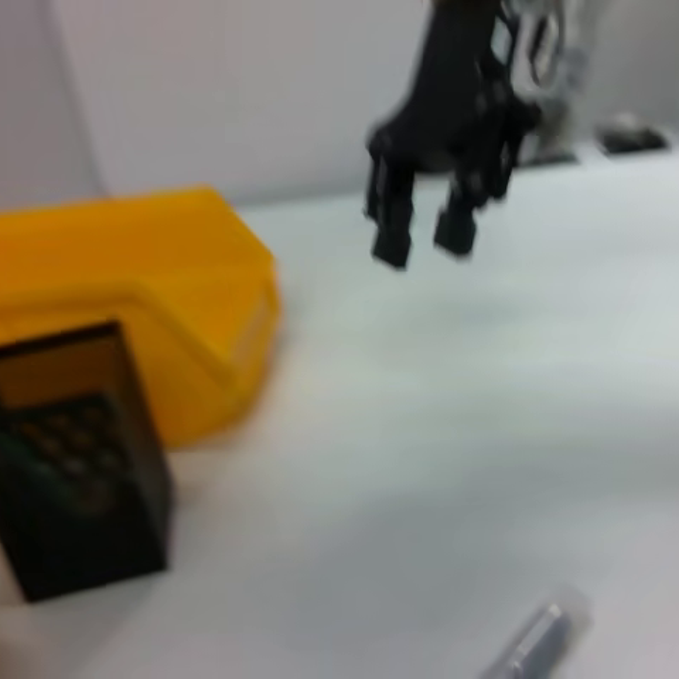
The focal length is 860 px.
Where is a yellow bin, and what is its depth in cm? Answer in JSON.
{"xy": [170, 265], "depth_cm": 59.3}
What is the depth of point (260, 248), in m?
0.58
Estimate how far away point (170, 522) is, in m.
0.45
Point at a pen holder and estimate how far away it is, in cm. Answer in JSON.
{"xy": [64, 460], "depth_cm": 37.8}
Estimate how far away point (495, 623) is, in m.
0.36
